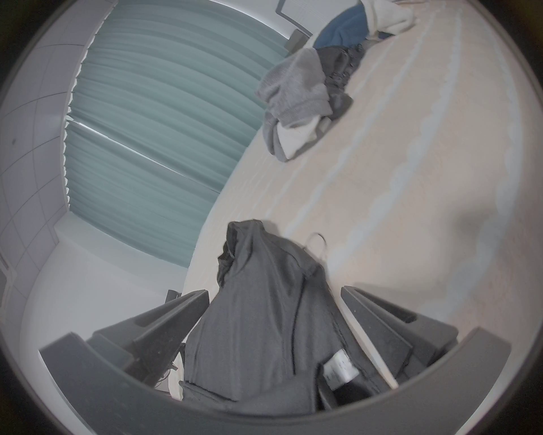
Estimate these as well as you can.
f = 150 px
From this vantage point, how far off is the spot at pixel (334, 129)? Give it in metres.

0.192 m.

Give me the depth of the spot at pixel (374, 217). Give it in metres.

0.103 m.

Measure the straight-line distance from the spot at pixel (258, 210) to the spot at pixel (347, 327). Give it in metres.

0.259 m.

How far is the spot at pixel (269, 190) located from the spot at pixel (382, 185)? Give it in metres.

0.223 m.

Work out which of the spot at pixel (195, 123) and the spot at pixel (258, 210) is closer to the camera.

The spot at pixel (258, 210).

